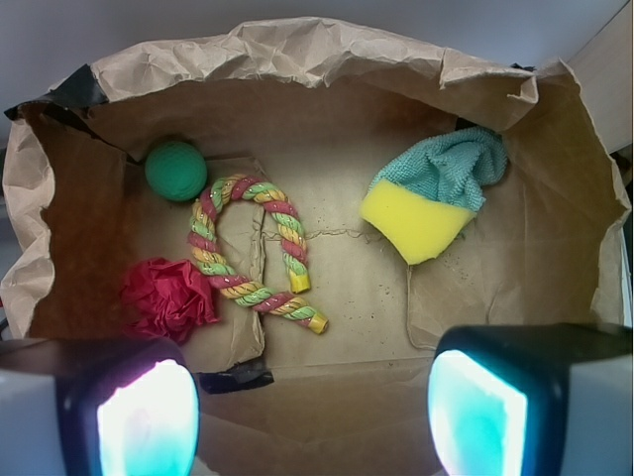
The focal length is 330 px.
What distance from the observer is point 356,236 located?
239 millimetres

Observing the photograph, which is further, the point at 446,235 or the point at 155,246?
the point at 155,246

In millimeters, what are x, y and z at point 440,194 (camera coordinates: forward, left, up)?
(218, -94, 32)

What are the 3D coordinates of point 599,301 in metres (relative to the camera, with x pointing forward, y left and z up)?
(0.109, -0.109, -0.022)

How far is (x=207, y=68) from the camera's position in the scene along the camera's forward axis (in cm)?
13.1

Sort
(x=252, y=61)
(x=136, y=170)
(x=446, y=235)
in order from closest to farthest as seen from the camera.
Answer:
(x=252, y=61) → (x=446, y=235) → (x=136, y=170)

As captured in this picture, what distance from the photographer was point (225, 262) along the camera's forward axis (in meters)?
0.21

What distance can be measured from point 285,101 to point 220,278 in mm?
122

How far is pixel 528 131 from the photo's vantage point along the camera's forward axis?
0.15m

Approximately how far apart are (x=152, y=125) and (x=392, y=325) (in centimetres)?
20.7

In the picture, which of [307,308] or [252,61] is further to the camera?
[307,308]

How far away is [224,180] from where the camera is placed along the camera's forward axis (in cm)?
23.0

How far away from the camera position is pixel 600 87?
19.5 centimetres

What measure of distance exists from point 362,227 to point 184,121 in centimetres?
14.1

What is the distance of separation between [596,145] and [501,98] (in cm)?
4.1

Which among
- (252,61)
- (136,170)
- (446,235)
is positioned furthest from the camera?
(136,170)

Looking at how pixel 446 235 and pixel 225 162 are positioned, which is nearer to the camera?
pixel 446 235

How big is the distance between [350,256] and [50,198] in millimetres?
179

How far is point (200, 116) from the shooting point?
0.21 m

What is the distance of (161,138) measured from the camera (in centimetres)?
21.7

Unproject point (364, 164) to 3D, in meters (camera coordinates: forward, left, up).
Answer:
(0.242, -0.046, 0.058)

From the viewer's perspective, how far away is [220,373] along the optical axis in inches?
8.60

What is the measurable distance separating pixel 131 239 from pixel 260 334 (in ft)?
0.39
